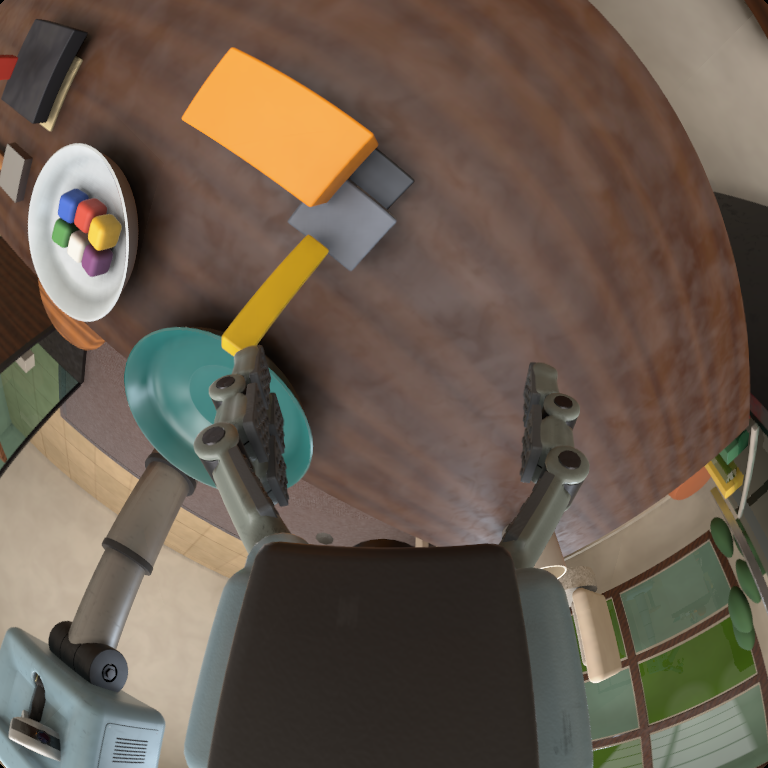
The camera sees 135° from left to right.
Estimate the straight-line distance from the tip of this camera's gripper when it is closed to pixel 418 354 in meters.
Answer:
0.15

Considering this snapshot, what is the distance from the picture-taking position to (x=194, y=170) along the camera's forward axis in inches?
7.81

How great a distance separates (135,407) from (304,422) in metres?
0.21

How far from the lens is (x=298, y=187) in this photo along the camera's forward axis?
153 mm

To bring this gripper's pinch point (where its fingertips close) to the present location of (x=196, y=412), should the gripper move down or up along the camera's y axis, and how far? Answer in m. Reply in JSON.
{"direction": "down", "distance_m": 0.034}

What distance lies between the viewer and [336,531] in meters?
2.21

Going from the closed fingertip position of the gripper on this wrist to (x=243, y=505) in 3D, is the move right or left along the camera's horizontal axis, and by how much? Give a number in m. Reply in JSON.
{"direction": "left", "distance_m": 0.040}

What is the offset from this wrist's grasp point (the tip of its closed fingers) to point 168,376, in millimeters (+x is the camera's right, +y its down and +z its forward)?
(-243, -7, 157)

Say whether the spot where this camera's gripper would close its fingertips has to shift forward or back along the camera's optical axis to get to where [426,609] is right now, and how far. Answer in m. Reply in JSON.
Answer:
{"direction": "back", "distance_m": 0.118}

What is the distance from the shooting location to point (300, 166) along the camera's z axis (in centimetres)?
14.6

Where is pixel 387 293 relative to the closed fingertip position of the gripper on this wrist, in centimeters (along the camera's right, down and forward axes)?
(-0.4, -7.4, 11.6)

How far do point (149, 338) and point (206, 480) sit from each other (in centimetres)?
19.6

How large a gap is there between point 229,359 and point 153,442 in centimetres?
15.8

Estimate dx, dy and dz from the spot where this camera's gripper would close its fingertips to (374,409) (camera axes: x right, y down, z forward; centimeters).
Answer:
(-1.6, 2.7, 18.6)

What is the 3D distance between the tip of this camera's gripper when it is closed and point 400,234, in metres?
0.14

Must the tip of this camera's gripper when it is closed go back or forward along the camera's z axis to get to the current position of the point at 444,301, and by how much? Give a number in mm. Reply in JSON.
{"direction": "forward", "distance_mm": 117}

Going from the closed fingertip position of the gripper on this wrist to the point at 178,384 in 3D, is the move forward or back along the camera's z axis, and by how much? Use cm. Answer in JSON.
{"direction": "forward", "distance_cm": 16.7}

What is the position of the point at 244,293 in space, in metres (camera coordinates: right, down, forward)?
(-0.124, -0.081, 0.264)

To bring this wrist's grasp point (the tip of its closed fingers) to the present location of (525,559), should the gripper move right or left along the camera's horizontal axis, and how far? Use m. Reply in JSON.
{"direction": "right", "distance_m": 0.029}

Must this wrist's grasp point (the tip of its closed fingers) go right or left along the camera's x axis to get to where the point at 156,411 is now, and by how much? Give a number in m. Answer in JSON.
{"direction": "left", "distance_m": 0.275}
